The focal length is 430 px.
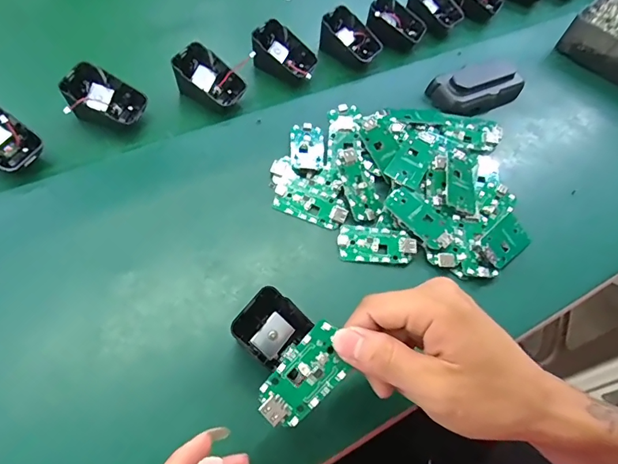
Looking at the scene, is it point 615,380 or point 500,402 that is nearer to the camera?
point 500,402

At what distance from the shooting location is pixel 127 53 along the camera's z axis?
0.662 meters

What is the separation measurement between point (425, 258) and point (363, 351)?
0.155m

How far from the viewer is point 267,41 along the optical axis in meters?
0.453

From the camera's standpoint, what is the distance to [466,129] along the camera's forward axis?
1.430 ft

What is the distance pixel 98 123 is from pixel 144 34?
13.72 inches

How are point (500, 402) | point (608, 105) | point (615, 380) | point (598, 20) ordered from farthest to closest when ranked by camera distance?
point (615, 380), point (598, 20), point (608, 105), point (500, 402)

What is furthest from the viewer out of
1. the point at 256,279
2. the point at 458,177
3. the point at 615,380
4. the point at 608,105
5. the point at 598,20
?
the point at 615,380

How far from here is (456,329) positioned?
0.729 ft

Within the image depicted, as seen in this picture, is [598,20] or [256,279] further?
[598,20]

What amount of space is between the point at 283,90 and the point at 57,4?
1.269ft

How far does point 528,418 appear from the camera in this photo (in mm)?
223

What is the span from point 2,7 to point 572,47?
74.9 cm

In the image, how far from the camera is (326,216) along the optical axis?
0.373m

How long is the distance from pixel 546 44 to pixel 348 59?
0.888 ft

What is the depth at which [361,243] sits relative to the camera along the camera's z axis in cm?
36.3

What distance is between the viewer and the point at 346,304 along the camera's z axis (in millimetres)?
348

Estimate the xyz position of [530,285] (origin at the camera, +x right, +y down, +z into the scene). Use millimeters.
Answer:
(339, 82, 676)

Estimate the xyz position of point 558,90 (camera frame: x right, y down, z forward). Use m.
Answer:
(0.295, -0.167, 0.522)

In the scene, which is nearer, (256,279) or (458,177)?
(256,279)

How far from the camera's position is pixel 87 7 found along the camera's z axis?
0.604 metres

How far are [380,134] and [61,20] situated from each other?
51.3 cm

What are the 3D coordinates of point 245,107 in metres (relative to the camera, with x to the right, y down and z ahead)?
(-0.065, -0.127, 0.436)
